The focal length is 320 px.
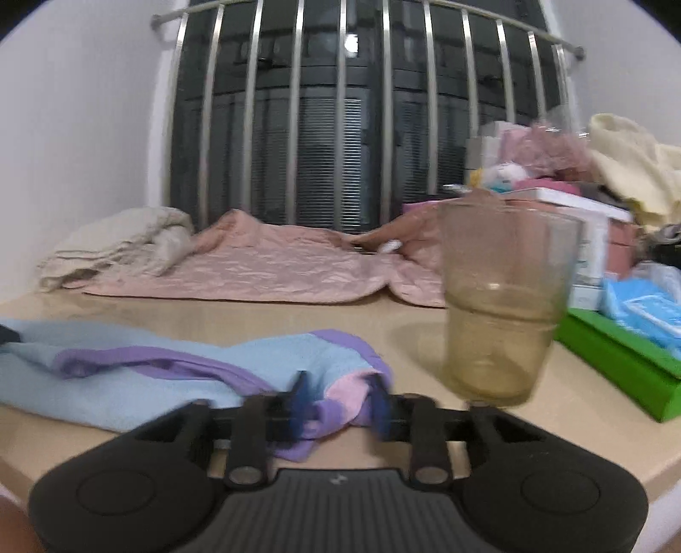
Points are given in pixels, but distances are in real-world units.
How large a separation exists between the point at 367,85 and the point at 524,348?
961mm

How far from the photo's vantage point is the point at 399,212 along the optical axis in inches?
34.08

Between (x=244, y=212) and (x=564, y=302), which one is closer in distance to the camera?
(x=564, y=302)

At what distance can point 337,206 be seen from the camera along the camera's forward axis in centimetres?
84.6

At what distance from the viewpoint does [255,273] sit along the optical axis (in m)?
0.465

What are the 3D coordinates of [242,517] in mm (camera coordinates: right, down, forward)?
(-17, 36, 44)

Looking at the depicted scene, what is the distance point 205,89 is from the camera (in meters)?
0.732

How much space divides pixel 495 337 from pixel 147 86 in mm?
1217

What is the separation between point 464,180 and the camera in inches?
32.19

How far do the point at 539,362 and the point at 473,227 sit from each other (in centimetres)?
8.6

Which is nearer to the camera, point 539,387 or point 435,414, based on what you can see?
point 435,414

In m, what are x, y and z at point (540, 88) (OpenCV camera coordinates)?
(0.689, -0.760, 0.725)

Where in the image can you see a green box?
[617,366]

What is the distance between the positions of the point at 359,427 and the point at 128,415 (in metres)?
0.109

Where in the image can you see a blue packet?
[643, 306]

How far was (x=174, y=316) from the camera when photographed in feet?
0.975

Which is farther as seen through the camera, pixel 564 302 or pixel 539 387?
pixel 539 387

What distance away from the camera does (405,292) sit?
14.30 inches

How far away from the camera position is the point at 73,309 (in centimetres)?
31.3
